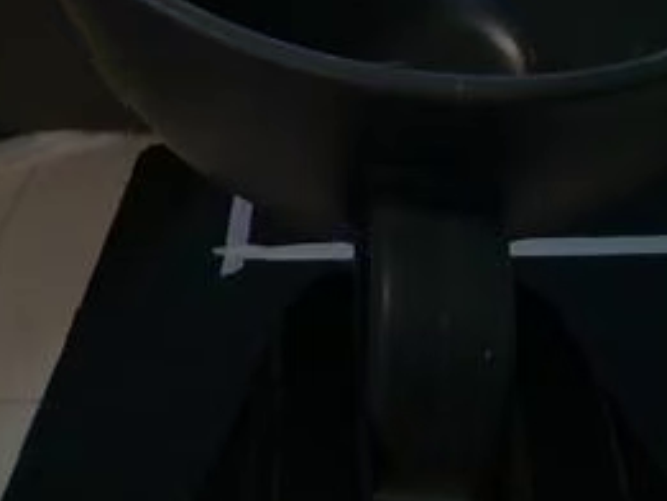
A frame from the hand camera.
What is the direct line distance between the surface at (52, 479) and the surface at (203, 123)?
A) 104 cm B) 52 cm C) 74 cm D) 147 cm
A
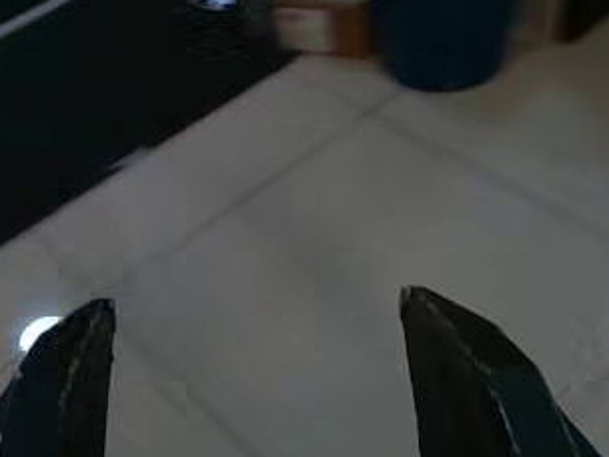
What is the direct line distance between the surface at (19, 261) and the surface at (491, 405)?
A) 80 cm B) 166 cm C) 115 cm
C
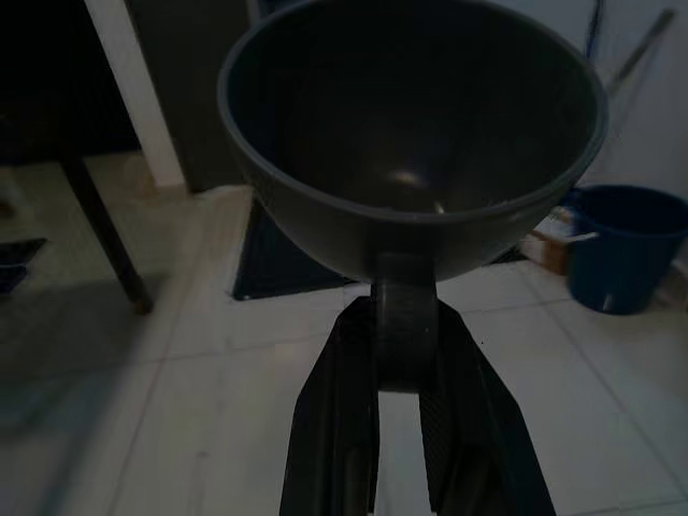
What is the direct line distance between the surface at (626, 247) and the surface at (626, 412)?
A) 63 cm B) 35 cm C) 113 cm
B
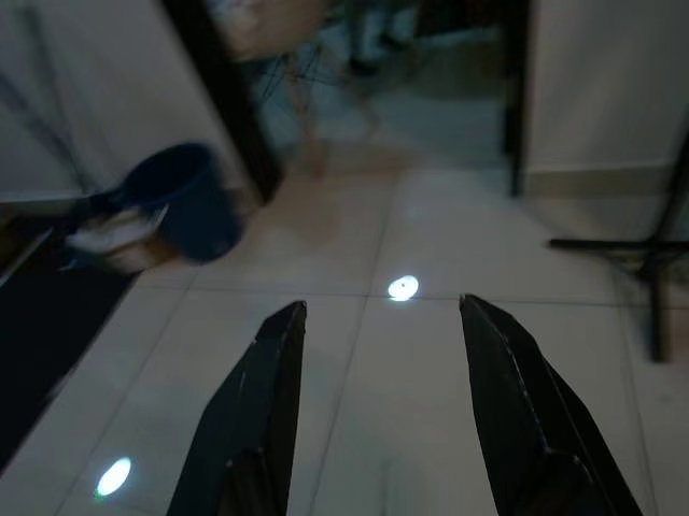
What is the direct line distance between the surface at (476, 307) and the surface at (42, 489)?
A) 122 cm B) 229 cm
A
